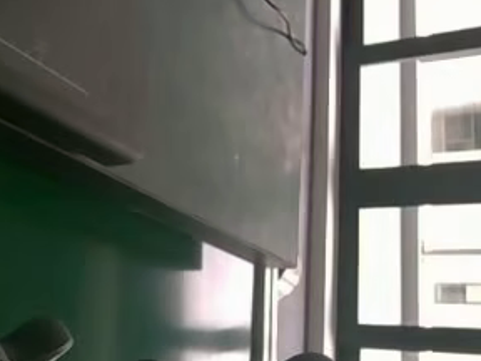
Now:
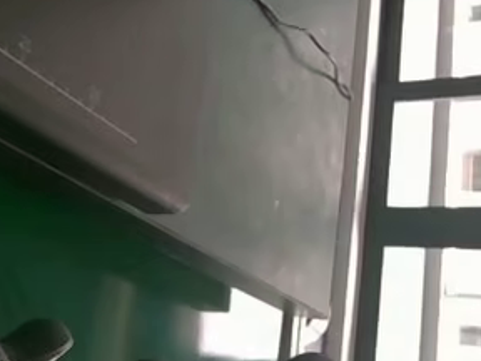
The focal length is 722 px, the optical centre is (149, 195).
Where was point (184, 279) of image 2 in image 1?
[154, 237]
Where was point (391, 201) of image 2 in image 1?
[364, 163]
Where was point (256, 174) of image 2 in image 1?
[215, 129]
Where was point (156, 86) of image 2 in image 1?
[104, 40]
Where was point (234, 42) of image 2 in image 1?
[184, 0]
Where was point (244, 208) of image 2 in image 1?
[205, 162]
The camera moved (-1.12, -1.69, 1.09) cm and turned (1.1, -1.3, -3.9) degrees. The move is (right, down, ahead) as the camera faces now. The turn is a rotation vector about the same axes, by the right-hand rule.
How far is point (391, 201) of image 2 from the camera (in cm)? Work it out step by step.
Match in image 1: (364, 163)
Lens distortion: small
Without the rotation = (364, 163) rotated by (-1.1, 1.3, 3.9) degrees = (383, 192)
Shift in y = 192 − 201 = -9 px, too small to triangulate
Depth by eye ≈ 156.1 cm
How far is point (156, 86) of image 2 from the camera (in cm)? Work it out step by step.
Match in image 1: (104, 40)
Lens distortion: small
Without the rotation = (104, 40) rotated by (-1.1, 1.3, 3.9) degrees = (131, 52)
Shift in y = 52 − 86 = -34 px
Pixels from centre = 52 − 195 = -143 px
Depth = (focal length × move down − pixels from centre × move ahead) / shift = (722 × (-1.69) − (-143) × 1.09) / (-34) = (-1220.18 − (-155.87)) / (-34) = -1064.31 / (-34) = 31.3 cm
